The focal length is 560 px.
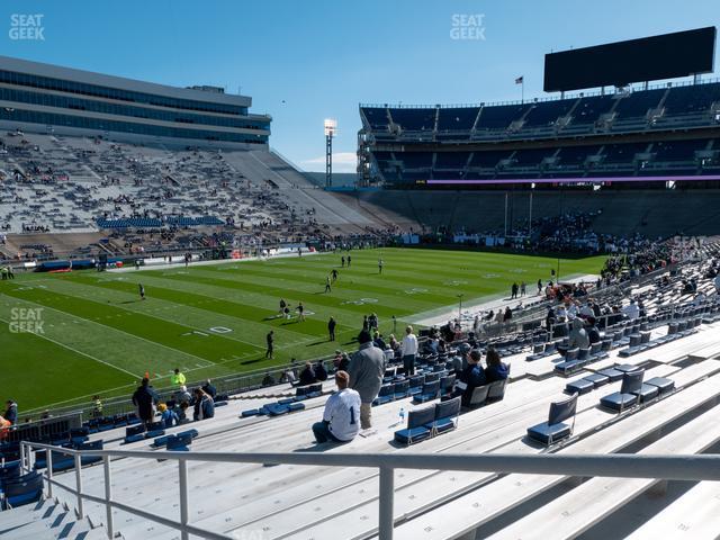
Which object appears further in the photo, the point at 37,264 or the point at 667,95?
the point at 667,95

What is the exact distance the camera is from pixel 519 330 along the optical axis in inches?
891

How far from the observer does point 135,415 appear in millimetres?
15500

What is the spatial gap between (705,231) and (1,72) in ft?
283

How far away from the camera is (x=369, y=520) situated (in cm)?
388

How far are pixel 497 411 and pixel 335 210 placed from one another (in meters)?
72.6

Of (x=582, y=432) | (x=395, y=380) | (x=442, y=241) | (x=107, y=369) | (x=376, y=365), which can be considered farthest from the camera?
(x=442, y=241)

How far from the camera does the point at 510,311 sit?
2555cm

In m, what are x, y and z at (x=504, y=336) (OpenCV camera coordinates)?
(5.39, 2.50, 20.72)

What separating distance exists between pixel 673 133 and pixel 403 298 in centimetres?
5636

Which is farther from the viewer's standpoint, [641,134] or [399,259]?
[641,134]

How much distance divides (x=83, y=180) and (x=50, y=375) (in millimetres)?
55355

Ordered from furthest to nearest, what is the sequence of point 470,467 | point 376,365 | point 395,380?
point 395,380, point 376,365, point 470,467

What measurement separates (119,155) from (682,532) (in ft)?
283

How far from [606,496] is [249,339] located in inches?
874

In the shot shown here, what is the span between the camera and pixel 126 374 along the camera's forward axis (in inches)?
812

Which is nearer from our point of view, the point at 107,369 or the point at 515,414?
the point at 515,414

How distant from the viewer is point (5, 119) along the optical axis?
73812 millimetres

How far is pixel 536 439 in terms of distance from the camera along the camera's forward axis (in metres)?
5.93

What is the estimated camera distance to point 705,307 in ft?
57.4

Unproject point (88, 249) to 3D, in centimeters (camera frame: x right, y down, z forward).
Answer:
(-2527, -194, 5169)

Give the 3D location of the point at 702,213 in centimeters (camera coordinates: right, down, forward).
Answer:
(3743, -621, 6072)

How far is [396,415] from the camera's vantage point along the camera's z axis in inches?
355
